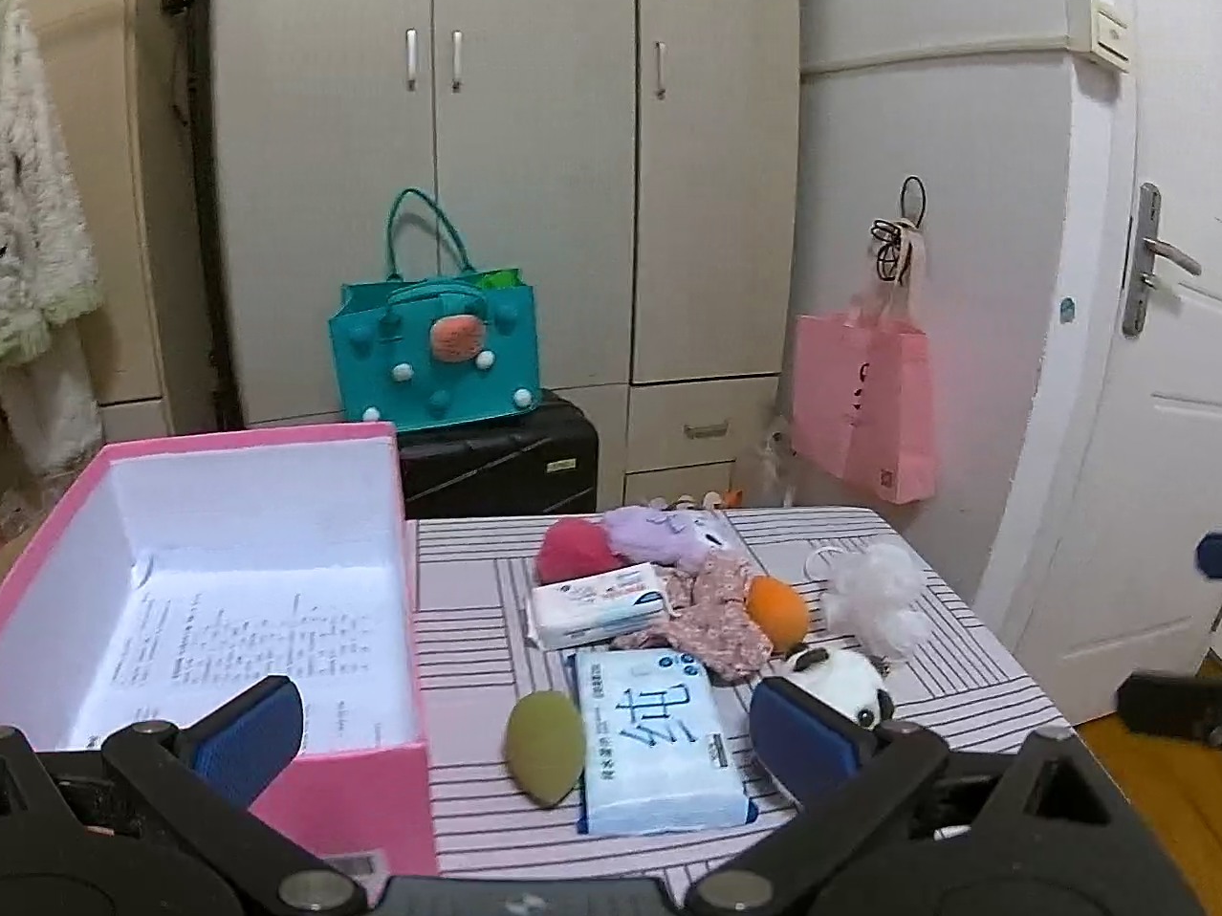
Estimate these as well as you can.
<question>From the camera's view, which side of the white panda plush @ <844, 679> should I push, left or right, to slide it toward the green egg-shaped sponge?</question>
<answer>right</answer>
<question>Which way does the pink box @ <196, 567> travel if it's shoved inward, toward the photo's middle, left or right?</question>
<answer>right</answer>
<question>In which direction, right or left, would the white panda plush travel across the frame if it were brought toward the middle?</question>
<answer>left</answer>
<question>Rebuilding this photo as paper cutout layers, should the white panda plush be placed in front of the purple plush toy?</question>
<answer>yes</answer>
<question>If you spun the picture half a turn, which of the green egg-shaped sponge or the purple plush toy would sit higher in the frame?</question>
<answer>the green egg-shaped sponge</answer>
